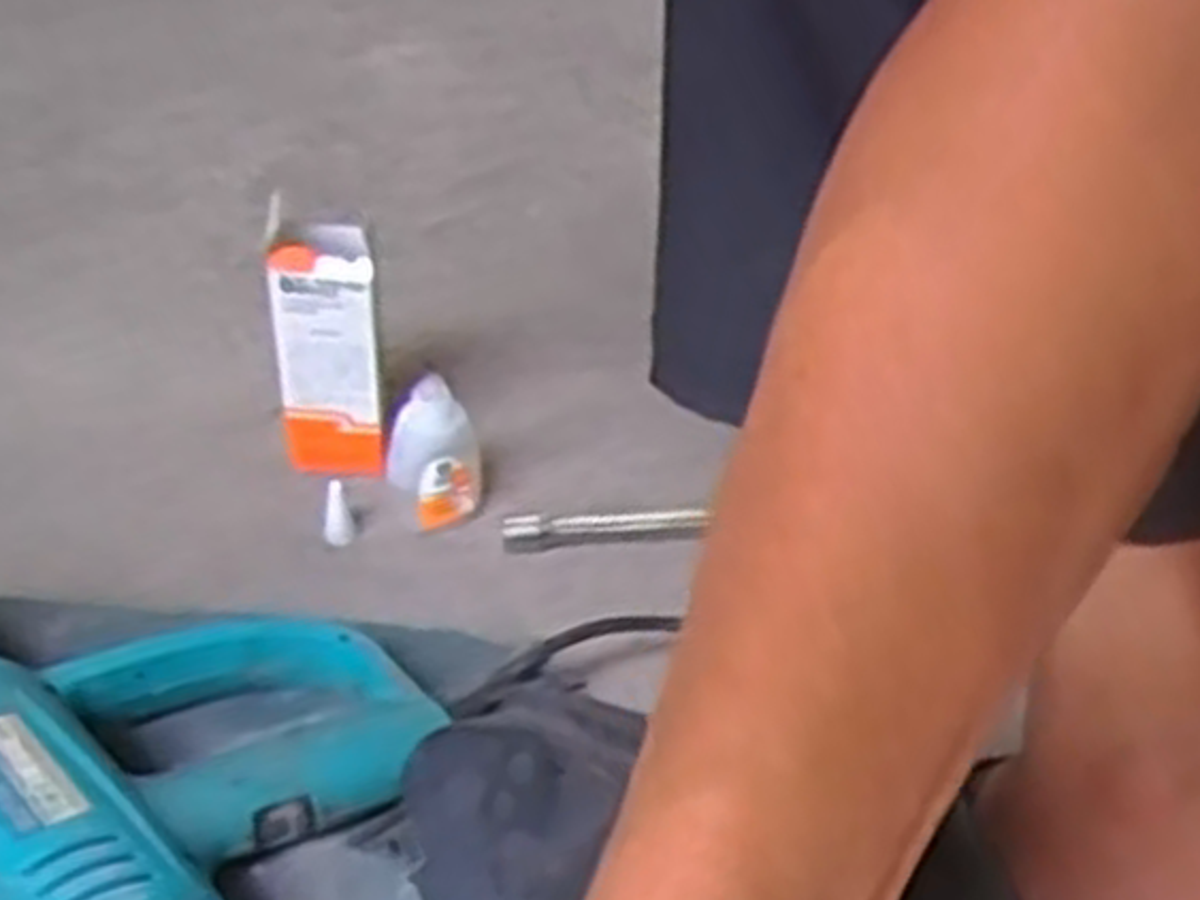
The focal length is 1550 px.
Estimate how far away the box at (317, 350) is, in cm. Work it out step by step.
Opposite edges: (316, 223), (335, 477)
Actual size ≈ 12.0 cm
Apparent size = sqrt((335 - 316)^2 + (477 - 223)^2) = 255 px
Distance from the camera = focal length * actual size / apparent size = 1550 * 12.0 / 255 = 72.9 cm
